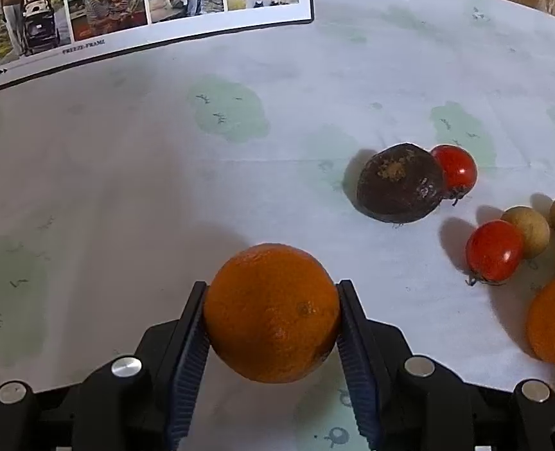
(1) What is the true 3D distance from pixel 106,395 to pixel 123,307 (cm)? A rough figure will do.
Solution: 9 cm
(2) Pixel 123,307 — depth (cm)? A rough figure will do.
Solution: 15 cm
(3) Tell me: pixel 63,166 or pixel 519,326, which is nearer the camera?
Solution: Pixel 519,326
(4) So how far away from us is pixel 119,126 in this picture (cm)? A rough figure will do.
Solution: 23 cm
